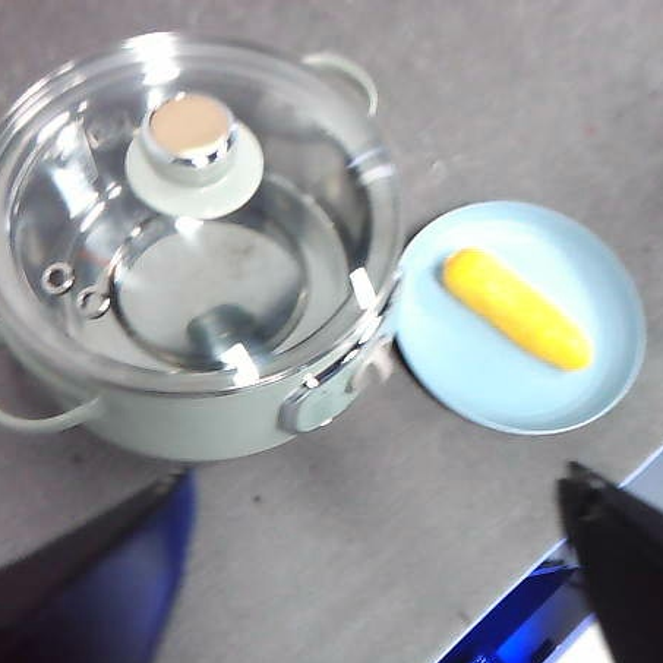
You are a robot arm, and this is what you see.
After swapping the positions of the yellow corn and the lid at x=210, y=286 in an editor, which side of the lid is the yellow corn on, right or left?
Left

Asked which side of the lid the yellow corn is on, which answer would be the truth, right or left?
Right

